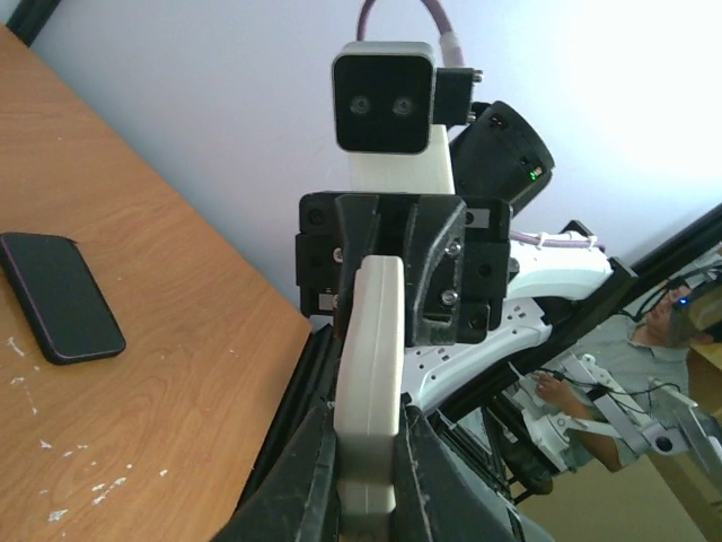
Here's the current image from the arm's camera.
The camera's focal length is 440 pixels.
In the left-right direction, the black phone case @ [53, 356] is displaced from the claw by 26.8cm to the left.
To be level with the black phone case, the gripper must still advance 23.9cm.
